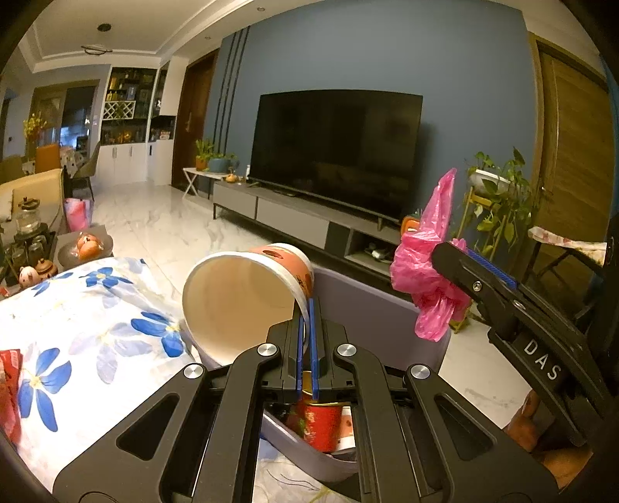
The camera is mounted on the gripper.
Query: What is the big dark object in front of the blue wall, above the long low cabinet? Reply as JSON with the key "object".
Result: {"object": "television"}
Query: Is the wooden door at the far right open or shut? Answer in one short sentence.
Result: The wooden door at the far right is shut.
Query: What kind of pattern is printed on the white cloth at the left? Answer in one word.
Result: Floral
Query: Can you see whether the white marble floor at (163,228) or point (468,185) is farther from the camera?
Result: the white marble floor at (163,228)
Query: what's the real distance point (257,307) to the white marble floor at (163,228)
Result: 7.0 feet
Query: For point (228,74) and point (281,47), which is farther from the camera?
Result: point (228,74)
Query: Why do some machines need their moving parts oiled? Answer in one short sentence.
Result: Oil reduces friction and wear between the moving parts.
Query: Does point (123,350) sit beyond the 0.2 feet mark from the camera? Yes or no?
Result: yes
